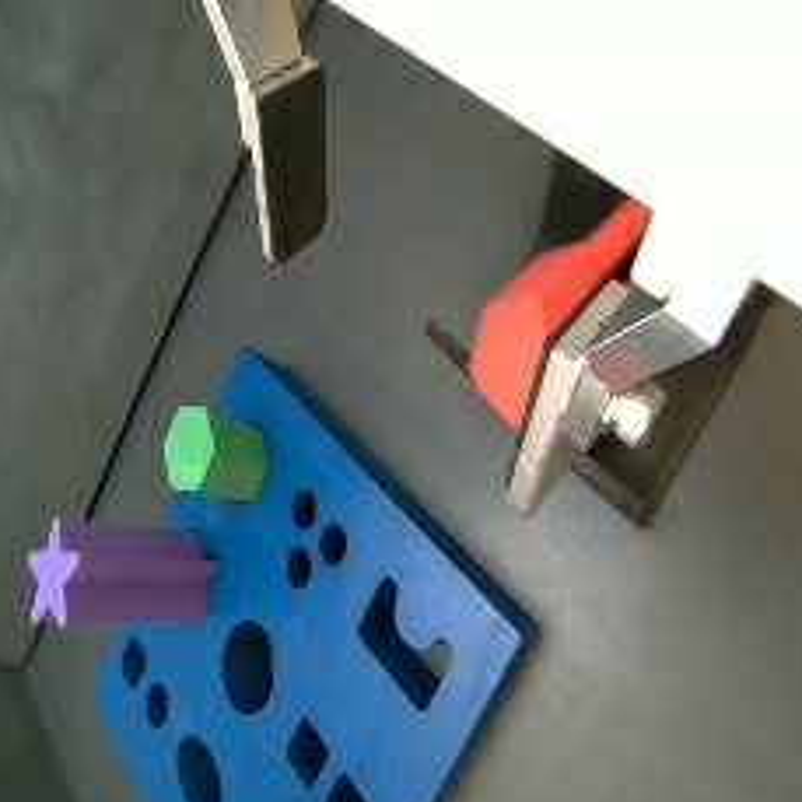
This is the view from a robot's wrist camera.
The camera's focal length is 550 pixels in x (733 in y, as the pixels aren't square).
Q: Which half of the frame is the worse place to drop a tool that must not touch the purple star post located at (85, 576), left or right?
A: left
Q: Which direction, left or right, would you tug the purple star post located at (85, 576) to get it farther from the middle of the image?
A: left
